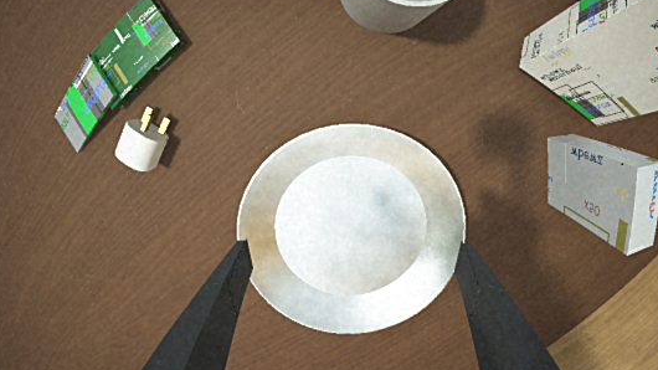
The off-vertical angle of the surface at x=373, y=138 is 49°.
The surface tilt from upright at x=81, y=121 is 76°.
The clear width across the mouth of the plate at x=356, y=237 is 8in.
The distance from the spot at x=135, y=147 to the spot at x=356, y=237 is 9in.
